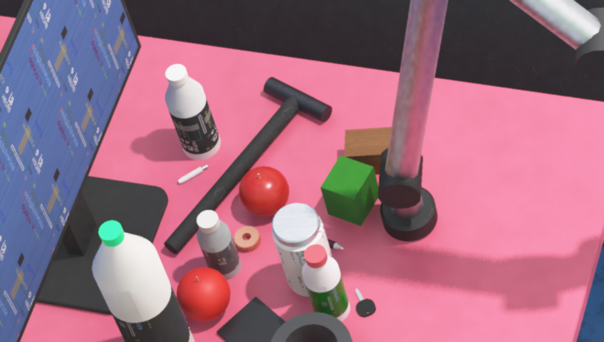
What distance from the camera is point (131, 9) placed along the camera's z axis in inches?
137.06

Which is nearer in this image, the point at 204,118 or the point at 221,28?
the point at 204,118

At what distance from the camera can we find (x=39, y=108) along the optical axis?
8.990 ft

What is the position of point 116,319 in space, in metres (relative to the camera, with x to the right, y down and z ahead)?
(-0.247, 0.198, 2.740)

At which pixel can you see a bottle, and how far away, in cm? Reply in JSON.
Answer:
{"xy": [217, 244], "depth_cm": 285.2}

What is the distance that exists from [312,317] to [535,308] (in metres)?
0.304

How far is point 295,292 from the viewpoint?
2.891 meters

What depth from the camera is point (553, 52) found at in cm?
322.3

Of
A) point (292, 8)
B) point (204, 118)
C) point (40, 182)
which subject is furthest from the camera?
point (292, 8)

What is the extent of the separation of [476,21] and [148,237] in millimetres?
642

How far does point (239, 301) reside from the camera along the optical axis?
289.8cm

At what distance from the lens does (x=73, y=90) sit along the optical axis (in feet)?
9.301

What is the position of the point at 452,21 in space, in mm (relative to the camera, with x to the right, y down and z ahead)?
(237, -236, 3235)

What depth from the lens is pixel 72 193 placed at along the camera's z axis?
288.1 centimetres

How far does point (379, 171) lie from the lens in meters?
2.976

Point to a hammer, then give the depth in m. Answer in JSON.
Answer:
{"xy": [251, 154], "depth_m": 3.013}

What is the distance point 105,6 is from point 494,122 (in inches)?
23.17

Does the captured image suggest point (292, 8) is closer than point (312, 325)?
No

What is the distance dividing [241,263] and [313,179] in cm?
17.1
